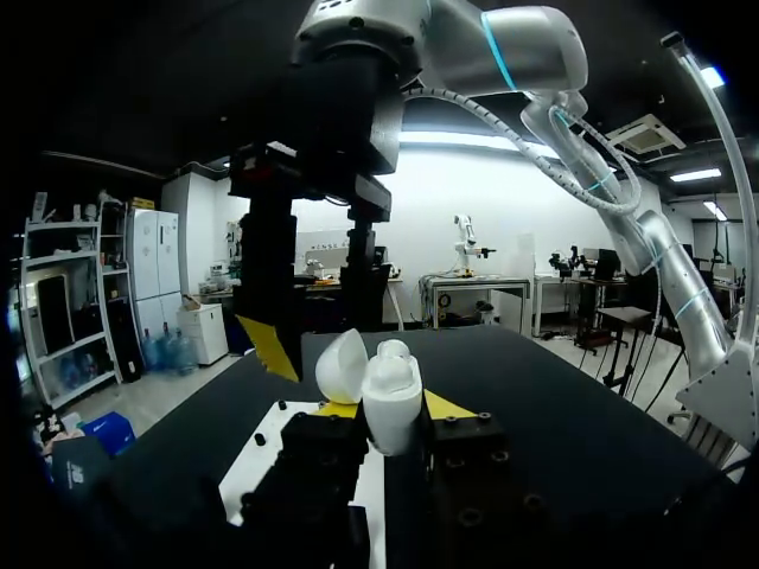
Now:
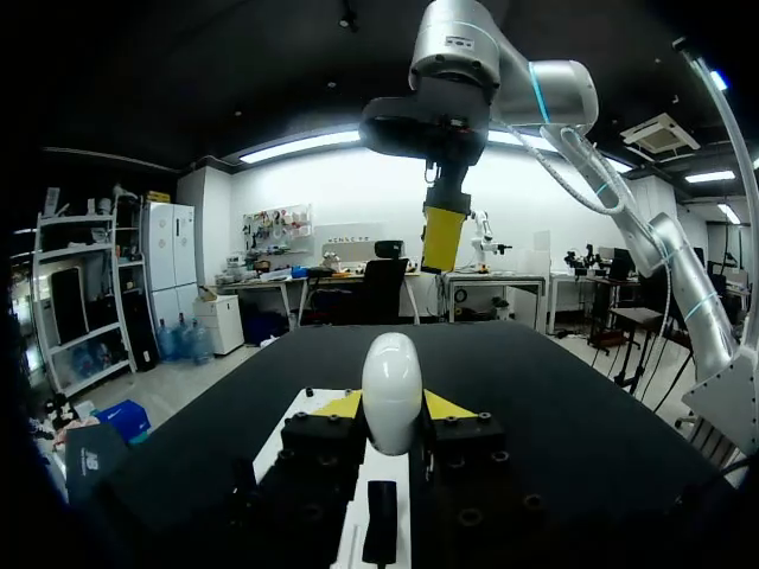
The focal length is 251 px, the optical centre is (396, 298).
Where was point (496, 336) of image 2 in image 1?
[484, 338]
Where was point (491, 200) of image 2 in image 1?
[474, 205]
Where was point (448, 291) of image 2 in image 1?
[432, 296]
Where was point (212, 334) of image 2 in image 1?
[196, 344]
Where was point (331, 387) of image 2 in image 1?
[304, 399]
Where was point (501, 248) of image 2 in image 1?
[484, 252]
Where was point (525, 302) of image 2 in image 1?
[510, 305]
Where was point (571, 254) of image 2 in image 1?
[555, 256]
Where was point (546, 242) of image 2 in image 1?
[530, 245]
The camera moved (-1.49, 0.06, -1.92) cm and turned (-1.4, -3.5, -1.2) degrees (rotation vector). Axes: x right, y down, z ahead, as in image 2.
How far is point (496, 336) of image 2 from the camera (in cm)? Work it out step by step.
Match in image 1: (484, 338)
Lens distortion: small
Corrected for the turn = (484, 338) rotated by (1.4, 3.5, 1.2) degrees = (500, 335)
Disparity in x = 500 - 496 = 4 px, too small to triangulate
Depth by eye ~ 59.1 cm
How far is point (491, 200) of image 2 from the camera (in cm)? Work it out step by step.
Match in image 1: (474, 205)
Lens distortion: too large to triangulate
Depth by eye ~ 290.4 cm
